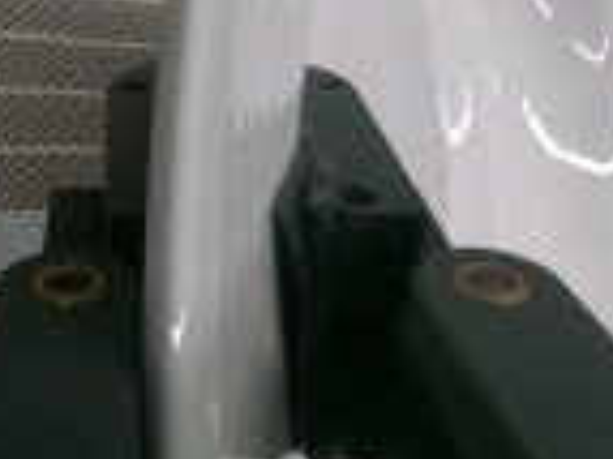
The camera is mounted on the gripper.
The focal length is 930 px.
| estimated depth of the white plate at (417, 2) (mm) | 183 |
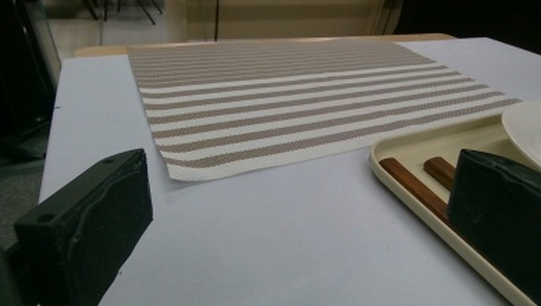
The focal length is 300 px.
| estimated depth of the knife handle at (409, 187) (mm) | 207 |
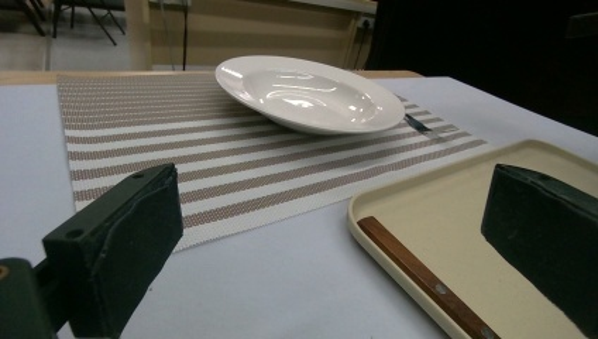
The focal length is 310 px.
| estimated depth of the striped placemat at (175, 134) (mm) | 271 |
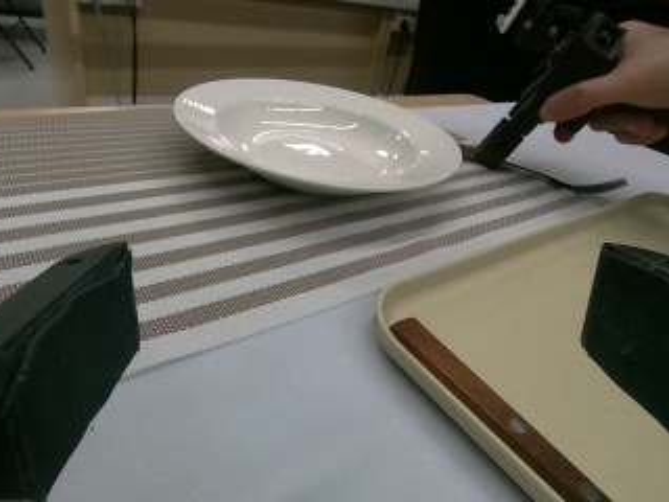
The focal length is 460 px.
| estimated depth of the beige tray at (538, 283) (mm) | 273 |
